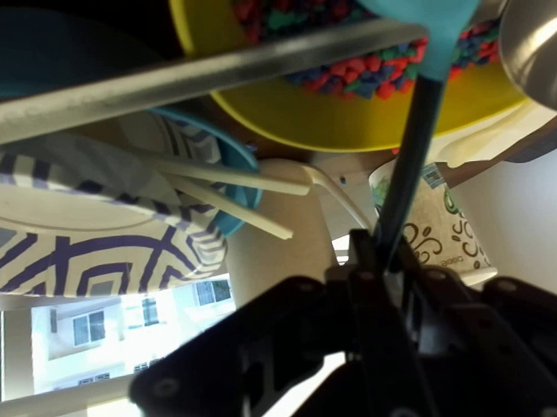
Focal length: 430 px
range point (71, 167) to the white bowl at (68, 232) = 12.0 cm
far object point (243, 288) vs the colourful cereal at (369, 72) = Point (243, 288)
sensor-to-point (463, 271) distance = 31.3 cm
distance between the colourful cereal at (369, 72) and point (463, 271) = 20.3 cm
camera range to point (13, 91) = 11.5 cm
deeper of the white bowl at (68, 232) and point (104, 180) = The white bowl at (68, 232)
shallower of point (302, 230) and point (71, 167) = Point (71, 167)
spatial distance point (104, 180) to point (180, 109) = 3.3 cm
